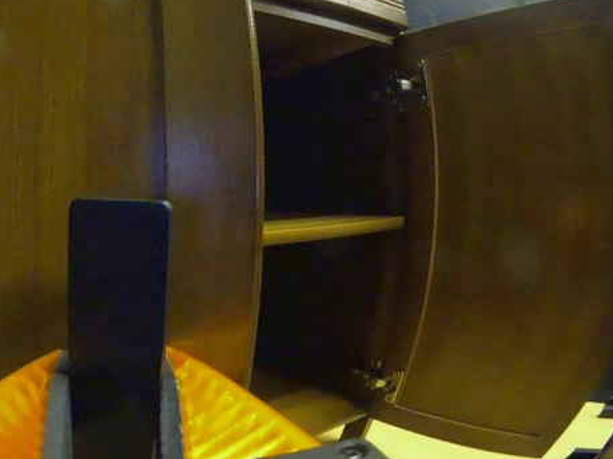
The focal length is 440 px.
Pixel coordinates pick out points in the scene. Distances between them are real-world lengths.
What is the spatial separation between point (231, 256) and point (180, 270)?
19mm

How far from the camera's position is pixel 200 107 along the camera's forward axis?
0.14 metres

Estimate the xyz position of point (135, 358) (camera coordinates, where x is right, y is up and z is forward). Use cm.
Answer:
(-4.5, -4.4, 11.2)

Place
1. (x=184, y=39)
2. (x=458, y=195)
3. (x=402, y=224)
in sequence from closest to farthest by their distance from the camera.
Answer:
(x=184, y=39) < (x=458, y=195) < (x=402, y=224)

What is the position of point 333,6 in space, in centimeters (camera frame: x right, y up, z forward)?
(4.7, 23.7, 37.2)

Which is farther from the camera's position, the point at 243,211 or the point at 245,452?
the point at 243,211

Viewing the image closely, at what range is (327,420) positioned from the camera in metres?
0.51

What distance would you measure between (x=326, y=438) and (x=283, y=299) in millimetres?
251

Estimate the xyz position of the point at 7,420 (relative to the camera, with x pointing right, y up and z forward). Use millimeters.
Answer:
(-67, -61, 81)

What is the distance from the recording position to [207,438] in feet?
0.30

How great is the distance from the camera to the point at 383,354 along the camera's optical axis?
501mm

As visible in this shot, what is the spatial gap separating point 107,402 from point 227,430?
0.140 feet

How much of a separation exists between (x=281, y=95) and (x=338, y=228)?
0.31m

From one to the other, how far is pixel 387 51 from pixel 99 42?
0.39 metres

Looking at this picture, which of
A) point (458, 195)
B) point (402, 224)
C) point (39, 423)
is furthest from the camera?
point (402, 224)

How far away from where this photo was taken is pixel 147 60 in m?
0.14

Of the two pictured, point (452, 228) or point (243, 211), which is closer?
point (243, 211)

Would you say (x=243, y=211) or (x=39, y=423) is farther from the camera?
(x=243, y=211)

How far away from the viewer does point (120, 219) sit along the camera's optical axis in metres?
0.11

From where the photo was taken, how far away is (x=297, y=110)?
591 millimetres

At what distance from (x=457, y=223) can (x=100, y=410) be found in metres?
0.38

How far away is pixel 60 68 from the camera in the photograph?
13.2 cm

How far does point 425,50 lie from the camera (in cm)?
41.7
